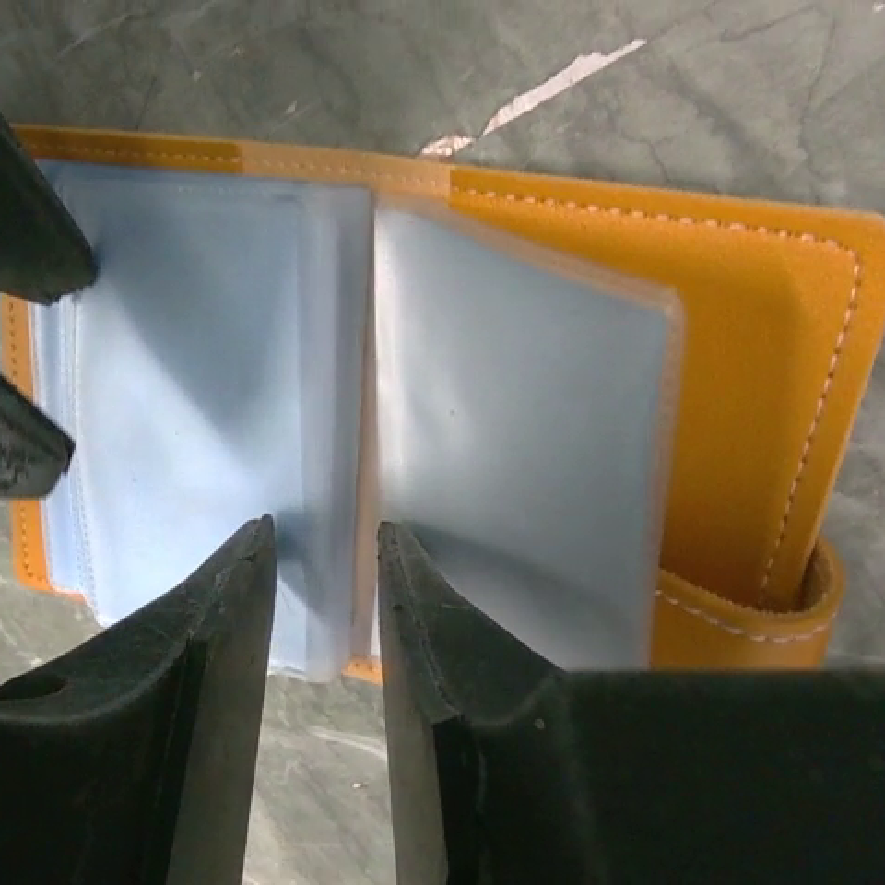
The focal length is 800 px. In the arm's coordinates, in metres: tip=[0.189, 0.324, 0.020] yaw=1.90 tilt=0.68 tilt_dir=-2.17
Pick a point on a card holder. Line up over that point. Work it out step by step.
Card holder: pixel (738, 332)
Where the gripper would land: (324, 539)
Error right in the image ~ 0.065 m
Error up in the image ~ 0.043 m
Image right, in the arm's axes = (cos(yaw), sin(yaw)) = (cos(1.90), sin(1.90)) = (-0.323, 0.946)
Image up, in the arm's axes = (-sin(yaw), cos(yaw)) = (-0.946, -0.323)
Move = error right * image right + error up * image up = 0.065 * (-0.323, 0.946) + 0.043 * (-0.946, -0.323) = (-0.062, 0.048) m
New position = tip + move = (0.189, 0.324) + (-0.062, 0.048) = (0.127, 0.372) m
Length of the move = sqrt((-0.062)**2 + 0.048**2) = 0.078 m
Lined up before moving (within 0.02 m)? 0.078 >= 0.02, so no
